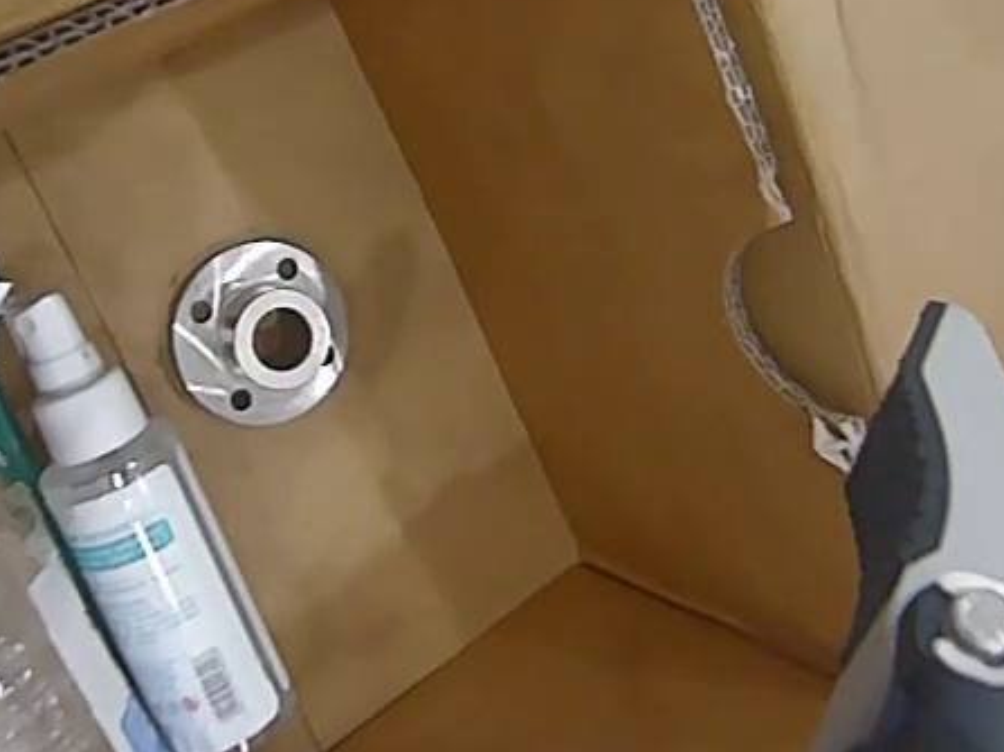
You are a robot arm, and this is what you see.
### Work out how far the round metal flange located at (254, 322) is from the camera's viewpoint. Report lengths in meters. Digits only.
0.314

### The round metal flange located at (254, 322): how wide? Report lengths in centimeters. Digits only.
5.2

